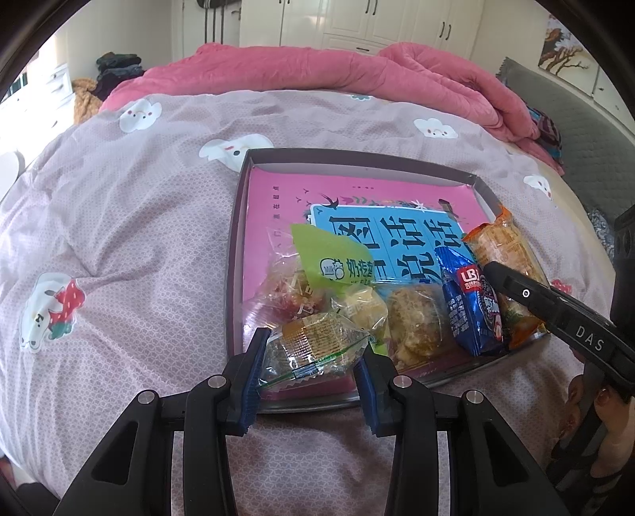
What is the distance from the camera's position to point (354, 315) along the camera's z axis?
126 mm

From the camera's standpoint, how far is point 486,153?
377 millimetres

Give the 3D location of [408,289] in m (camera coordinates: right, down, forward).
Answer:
(0.062, 0.011, 0.150)

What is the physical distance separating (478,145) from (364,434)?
54.0 centimetres

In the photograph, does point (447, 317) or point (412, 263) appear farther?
point (412, 263)

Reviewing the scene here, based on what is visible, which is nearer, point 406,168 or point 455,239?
point 455,239

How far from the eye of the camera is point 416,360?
13.1 cm

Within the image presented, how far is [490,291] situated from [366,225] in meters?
0.123

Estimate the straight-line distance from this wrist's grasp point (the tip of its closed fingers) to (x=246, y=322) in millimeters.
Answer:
39

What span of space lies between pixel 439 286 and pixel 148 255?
227mm

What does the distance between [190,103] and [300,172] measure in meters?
0.280

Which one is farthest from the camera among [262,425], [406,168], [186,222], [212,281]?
[406,168]

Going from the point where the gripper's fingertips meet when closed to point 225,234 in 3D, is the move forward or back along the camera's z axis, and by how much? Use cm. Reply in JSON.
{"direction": "forward", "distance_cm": 5.3}

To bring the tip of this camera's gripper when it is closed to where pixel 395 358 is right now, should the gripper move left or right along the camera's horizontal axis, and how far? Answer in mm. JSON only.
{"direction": "right", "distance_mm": 49}

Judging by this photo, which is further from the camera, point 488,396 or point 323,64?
point 323,64

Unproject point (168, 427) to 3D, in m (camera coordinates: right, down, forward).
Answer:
(-0.049, 0.053, 0.060)

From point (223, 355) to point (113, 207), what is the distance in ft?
0.636

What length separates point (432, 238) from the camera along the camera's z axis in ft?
0.708

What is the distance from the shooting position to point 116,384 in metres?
0.106

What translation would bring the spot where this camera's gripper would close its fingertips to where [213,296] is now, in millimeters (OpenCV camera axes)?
(-67, -18, 25)

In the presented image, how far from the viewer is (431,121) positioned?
38.0 cm

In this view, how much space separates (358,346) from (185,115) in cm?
41.6

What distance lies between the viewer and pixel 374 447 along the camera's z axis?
0.114 metres

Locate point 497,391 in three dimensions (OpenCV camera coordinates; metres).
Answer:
(0.148, 0.096, 0.137)

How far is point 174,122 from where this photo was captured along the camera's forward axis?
0.969ft

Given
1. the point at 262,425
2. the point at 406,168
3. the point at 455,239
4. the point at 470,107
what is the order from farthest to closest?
the point at 470,107
the point at 406,168
the point at 455,239
the point at 262,425

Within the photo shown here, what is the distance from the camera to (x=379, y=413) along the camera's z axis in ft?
0.215
